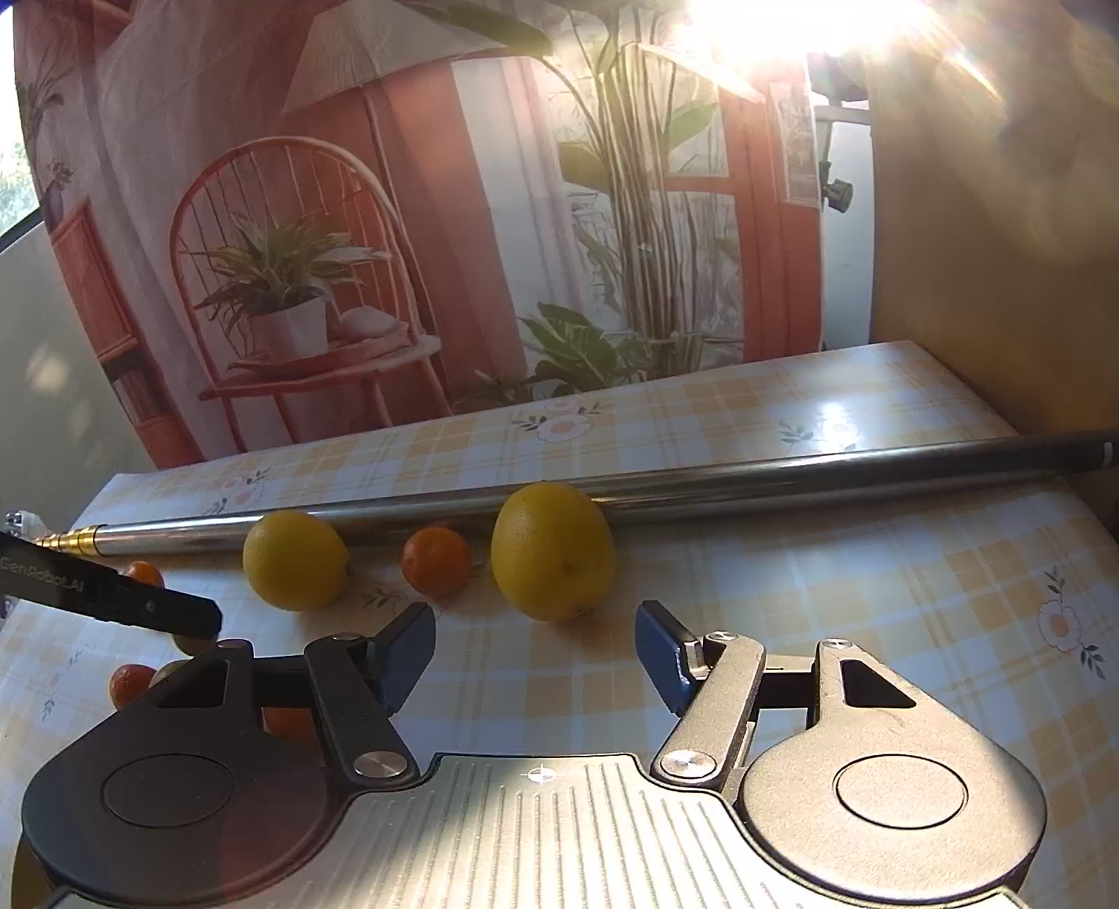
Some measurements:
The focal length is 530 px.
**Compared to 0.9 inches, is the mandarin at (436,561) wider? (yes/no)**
yes

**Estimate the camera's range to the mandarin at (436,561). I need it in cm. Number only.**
24.9

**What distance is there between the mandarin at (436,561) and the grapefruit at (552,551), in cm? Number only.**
7.1

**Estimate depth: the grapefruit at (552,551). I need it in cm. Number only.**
20.4

